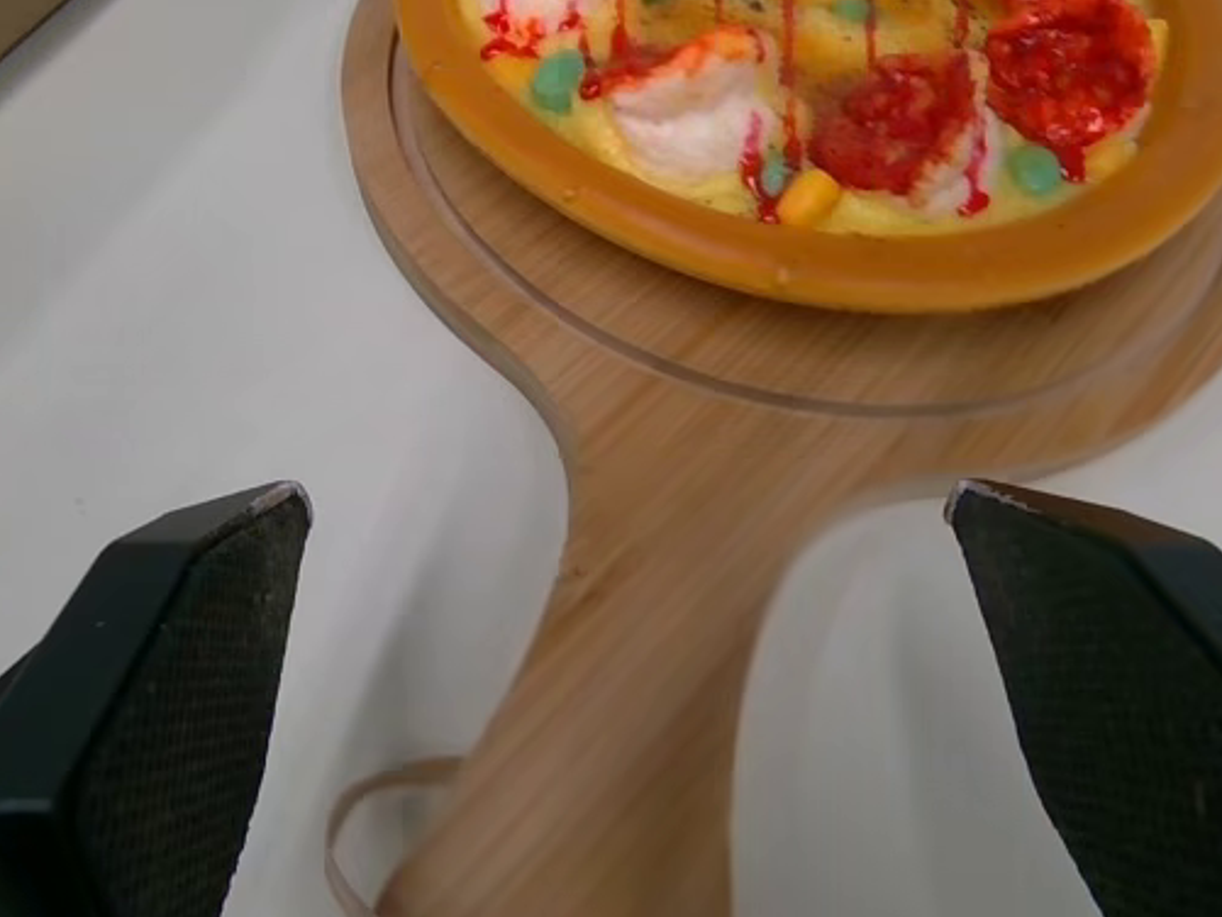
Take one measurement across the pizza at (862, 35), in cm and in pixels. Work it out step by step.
Real size ≈ 13.0 cm
Edge pixels: (471, 35), (1167, 35)
Size in the image = 1167 − 471 = 696 px
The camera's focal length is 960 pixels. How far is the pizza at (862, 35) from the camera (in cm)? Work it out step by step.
Depth = focal length × real size ÷ size in the image = 960 × 13.0 ÷ 696 = 17.9 cm
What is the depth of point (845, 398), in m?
0.158
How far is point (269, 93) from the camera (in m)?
0.211
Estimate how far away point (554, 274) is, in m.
0.173
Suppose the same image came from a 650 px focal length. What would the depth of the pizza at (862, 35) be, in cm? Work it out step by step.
Depth = focal length × real size ÷ size in the image = 650 × 13.0 ÷ 696 = 12.1 cm
